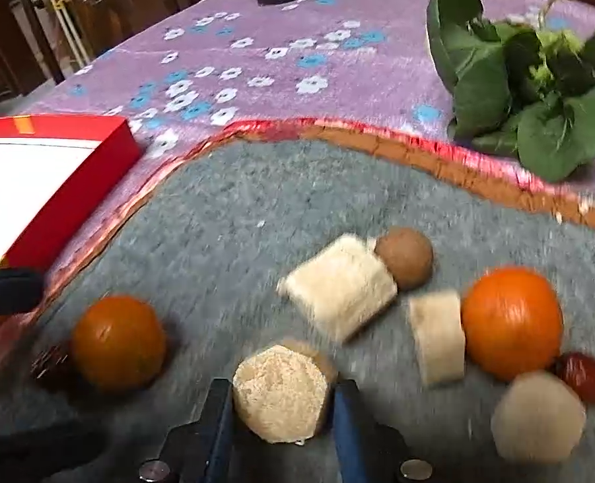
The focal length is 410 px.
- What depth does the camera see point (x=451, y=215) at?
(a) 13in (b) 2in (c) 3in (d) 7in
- d
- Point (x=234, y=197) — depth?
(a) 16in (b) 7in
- b
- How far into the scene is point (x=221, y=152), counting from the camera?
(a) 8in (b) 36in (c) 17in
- a
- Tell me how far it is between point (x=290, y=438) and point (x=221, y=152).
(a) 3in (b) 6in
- b
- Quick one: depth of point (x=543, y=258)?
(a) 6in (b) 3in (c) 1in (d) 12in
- a
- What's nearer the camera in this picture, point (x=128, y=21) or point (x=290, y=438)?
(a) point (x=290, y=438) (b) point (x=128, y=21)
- a
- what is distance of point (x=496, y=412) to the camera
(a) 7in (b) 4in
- b
